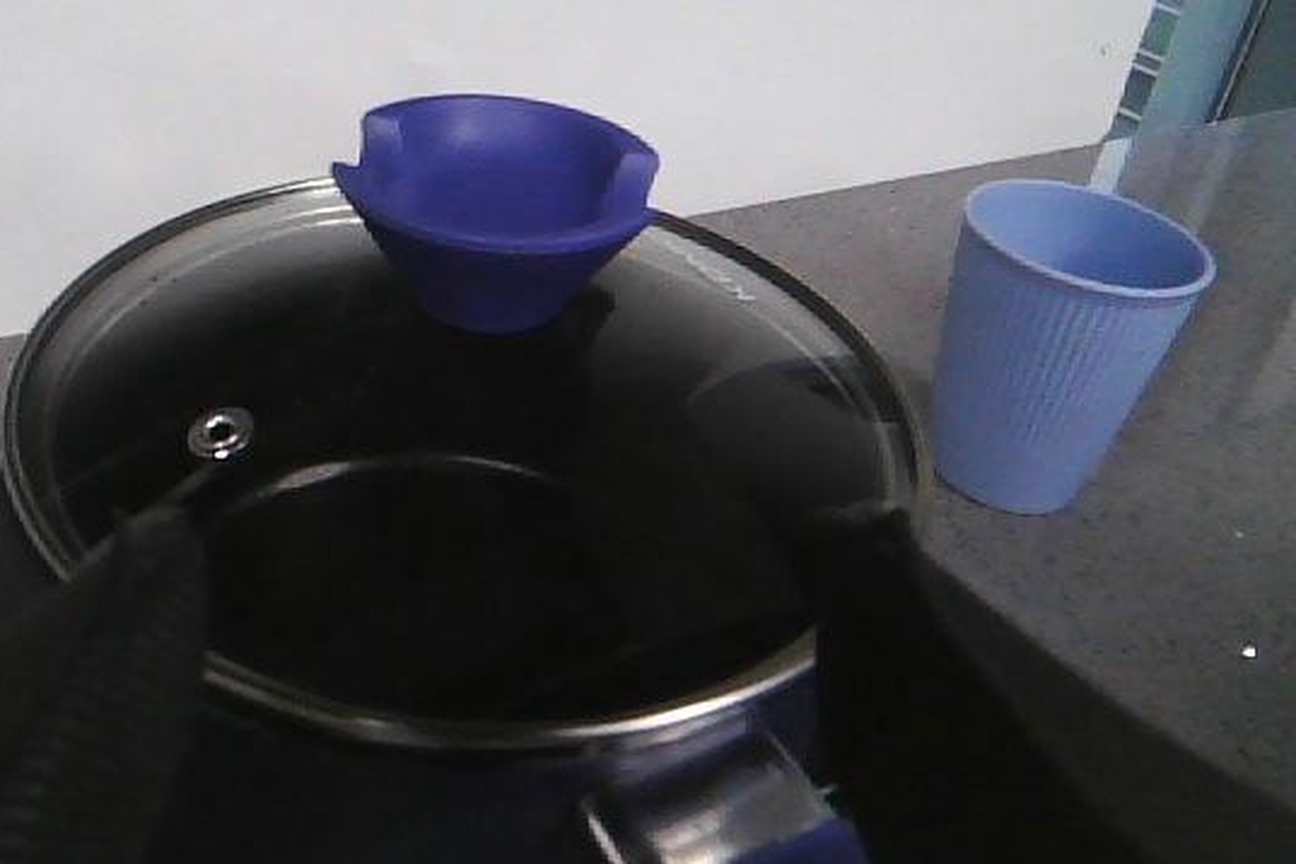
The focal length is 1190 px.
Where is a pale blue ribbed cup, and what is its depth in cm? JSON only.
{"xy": [1080, 283], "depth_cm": 38.2}
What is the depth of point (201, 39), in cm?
44.7
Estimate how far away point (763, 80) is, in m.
0.600
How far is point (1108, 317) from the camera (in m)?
0.382
